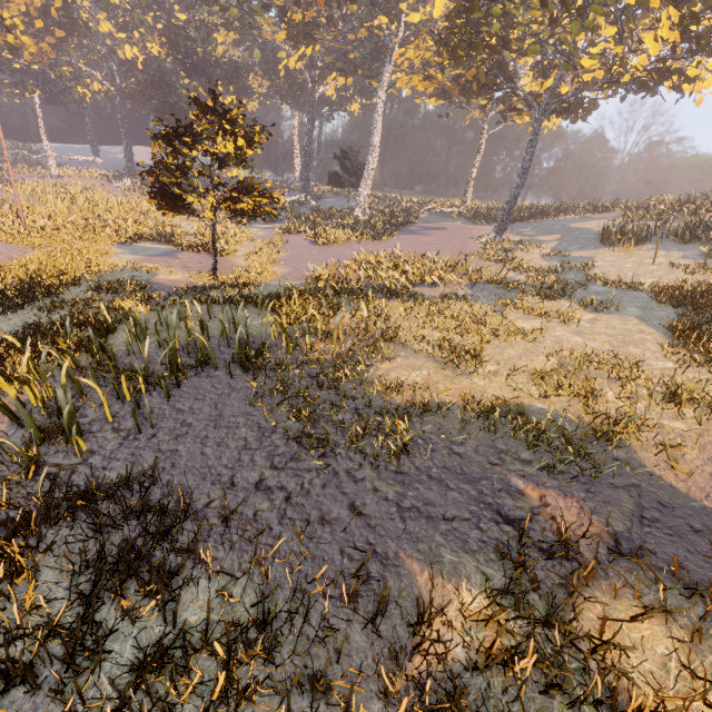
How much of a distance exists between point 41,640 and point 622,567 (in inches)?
238

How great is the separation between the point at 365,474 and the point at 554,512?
264 cm

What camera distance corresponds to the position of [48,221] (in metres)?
21.5

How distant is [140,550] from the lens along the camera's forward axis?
13.8 ft

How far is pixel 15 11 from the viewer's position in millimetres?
31094

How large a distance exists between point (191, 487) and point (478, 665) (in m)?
4.26

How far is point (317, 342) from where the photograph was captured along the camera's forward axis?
33.1 ft

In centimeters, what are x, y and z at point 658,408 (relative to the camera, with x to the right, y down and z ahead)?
(568, 99, 669)

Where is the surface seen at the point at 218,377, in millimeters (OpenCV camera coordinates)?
(-3208, 507, 8312)

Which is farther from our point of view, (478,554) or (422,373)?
(422,373)

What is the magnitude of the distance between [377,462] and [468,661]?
9.04 ft

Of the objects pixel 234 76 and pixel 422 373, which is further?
pixel 234 76

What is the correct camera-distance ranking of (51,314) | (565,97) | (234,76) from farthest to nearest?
(234,76), (565,97), (51,314)

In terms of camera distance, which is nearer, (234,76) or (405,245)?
(405,245)

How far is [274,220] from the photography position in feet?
113

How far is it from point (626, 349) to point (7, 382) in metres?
14.5

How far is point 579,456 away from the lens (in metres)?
5.65

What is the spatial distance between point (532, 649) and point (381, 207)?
42.3 metres

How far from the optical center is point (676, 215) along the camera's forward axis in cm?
2275

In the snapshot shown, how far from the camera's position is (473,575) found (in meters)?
4.07

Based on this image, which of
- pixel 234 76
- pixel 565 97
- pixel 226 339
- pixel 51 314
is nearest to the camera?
pixel 226 339

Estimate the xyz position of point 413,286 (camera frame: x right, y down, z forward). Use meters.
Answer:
(2.41, -2.93, 14.99)

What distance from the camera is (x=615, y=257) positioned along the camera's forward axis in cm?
1709
